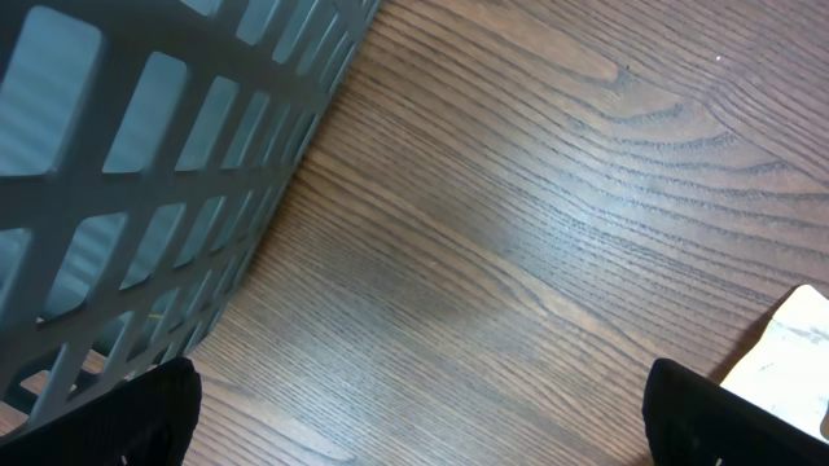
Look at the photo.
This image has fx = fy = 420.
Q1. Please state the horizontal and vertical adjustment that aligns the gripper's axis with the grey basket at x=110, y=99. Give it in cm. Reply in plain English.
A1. Aligning the claw with the grey basket at x=110, y=99 in the gripper's frame takes 5.4 centimetres left and 6.1 centimetres up.

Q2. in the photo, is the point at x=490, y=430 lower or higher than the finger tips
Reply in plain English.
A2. In the photo, the point at x=490, y=430 appears lower than the finger tips.

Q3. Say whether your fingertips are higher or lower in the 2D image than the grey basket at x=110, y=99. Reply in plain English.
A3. The fingertips are lower in the 2D image.

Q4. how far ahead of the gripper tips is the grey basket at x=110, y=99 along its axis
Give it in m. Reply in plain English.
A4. Depth-wise, along the approach, the grey basket at x=110, y=99 lies in front of the fingers by 0.006 metres.

